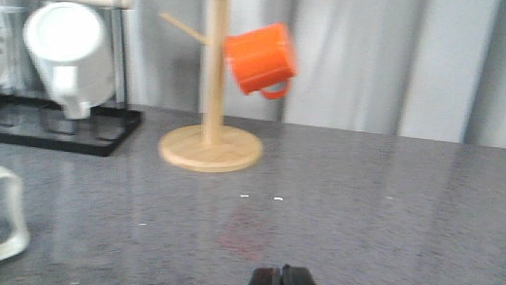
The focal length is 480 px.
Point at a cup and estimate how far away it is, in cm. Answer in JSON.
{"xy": [259, 54], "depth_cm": 55.2}
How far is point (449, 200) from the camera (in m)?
0.568
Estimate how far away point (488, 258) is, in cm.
47.2
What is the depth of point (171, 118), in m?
0.716
